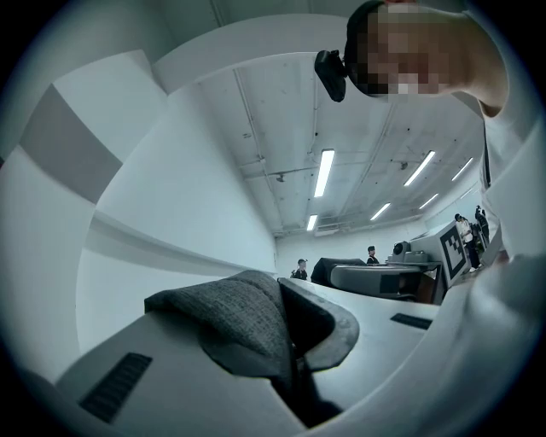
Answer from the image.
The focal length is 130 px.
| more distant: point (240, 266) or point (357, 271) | Point (240, 266). |
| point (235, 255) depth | 1.6 m. |
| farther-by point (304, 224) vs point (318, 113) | 3.6 m. |
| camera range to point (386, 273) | 0.1 m. |
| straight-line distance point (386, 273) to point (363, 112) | 2.9 m. |
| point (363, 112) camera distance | 1.6 m. |
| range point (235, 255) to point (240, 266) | 0.5 m. |
